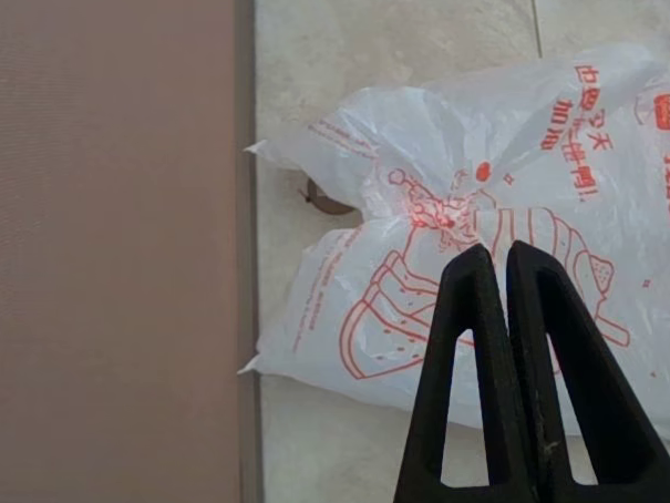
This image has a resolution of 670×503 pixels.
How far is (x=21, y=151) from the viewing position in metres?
0.390

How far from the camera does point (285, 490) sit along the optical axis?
65.8 centimetres

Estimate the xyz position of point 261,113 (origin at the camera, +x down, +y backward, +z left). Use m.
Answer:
(-0.145, -0.795, 0.073)

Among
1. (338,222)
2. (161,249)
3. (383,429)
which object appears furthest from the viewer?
(338,222)

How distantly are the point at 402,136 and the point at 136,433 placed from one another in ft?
0.966

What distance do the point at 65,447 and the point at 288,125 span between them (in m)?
0.465

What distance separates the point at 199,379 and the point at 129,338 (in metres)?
0.104

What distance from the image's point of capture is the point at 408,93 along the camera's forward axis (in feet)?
1.949

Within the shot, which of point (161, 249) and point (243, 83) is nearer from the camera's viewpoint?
point (161, 249)

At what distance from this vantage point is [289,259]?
2.408 ft

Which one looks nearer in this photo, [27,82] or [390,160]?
[27,82]

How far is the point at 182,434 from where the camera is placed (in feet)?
1.709

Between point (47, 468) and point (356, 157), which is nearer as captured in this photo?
point (47, 468)

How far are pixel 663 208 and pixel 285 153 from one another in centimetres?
34.8

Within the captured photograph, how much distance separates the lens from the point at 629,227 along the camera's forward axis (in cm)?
62.6

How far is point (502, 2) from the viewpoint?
0.823 metres

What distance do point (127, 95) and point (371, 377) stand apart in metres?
0.251

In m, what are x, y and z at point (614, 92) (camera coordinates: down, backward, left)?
(-0.149, -0.657, -0.260)

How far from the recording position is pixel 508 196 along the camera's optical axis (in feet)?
1.965

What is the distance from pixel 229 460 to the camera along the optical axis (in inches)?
23.23

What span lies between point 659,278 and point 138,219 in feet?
1.433

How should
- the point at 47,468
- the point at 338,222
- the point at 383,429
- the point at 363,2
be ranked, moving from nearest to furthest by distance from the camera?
the point at 47,468, the point at 383,429, the point at 338,222, the point at 363,2

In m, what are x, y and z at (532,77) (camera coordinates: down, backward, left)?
(-0.153, -0.628, -0.173)
